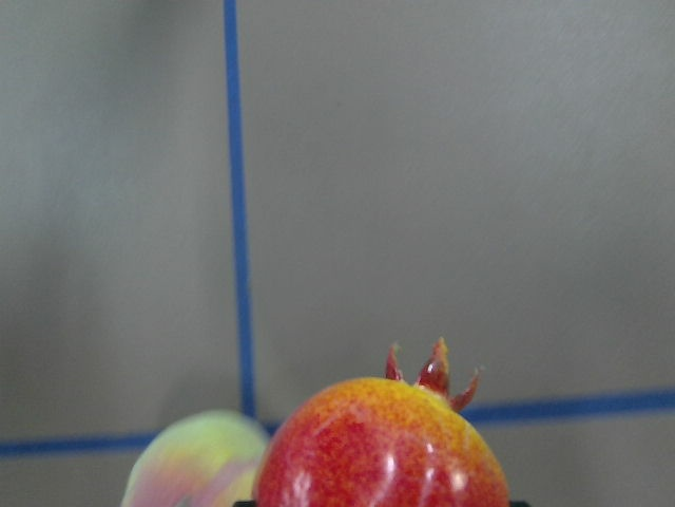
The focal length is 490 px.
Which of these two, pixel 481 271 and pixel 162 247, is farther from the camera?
pixel 162 247

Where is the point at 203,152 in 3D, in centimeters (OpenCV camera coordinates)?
(-9.5, -7.0, 34.4)

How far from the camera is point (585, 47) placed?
0.28 m

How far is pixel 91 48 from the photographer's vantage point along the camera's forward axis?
39.8cm

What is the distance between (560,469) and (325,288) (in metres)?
0.16

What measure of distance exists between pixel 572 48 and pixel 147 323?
316 millimetres

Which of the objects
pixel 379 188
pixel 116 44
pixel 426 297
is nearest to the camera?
pixel 426 297

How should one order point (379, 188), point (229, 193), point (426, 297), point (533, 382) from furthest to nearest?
point (229, 193)
point (379, 188)
point (426, 297)
point (533, 382)

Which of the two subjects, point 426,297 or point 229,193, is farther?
point 229,193

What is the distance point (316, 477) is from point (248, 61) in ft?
0.99

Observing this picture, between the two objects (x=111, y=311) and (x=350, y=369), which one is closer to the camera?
(x=350, y=369)

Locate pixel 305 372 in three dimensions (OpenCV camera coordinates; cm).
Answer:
(-1.9, 7.2, 28.9)

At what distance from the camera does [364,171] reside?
30.3 cm

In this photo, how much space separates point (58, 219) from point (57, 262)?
1.34 inches

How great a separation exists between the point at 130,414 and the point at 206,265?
110 mm

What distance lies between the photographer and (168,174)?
1.145ft

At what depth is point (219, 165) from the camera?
337mm

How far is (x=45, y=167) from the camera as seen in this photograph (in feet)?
1.27

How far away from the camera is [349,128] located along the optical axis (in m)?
0.31

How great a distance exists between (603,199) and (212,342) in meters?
0.24

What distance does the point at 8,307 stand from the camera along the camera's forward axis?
371 mm

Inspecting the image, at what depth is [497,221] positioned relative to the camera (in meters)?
0.27

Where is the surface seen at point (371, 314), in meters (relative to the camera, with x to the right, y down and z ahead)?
(0.020, 0.036, 0.284)
